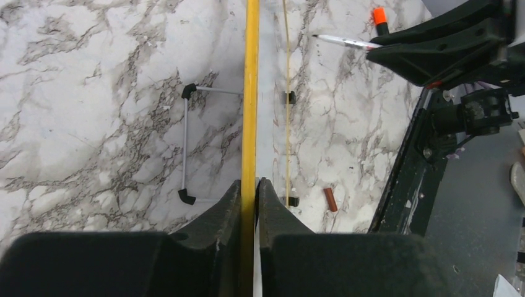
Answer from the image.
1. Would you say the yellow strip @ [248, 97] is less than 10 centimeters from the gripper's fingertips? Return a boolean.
True
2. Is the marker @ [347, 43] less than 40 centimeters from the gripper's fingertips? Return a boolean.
True
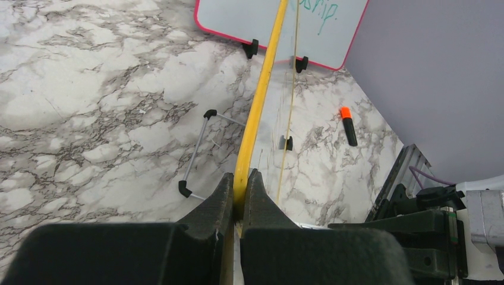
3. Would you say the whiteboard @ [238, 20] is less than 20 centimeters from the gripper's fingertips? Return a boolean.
False
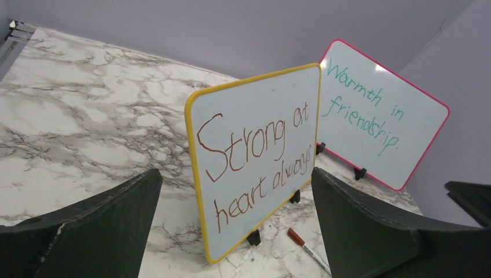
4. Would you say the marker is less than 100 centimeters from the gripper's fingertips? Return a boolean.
True
